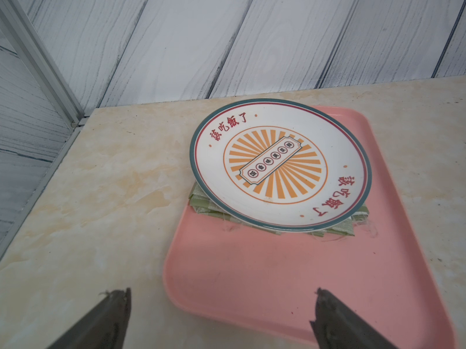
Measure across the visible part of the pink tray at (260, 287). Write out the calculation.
Physical size ≈ 22.2 cm
Opposite edges: (185, 310), (408, 217)
Apparent size = sqrt((408 - 185)^2 + (310 - 217)^2) = 242 px
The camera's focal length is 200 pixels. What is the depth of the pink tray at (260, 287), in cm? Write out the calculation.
Depth = focal length * physical size / apparent size = 200 * 22.2 / 242 = 18.3 cm
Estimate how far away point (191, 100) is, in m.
0.374
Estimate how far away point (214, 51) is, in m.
0.350
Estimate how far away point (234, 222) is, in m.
0.206
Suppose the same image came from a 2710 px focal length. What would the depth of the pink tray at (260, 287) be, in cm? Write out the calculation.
Depth = focal length * physical size / apparent size = 2710 * 22.2 / 242 = 248.6 cm
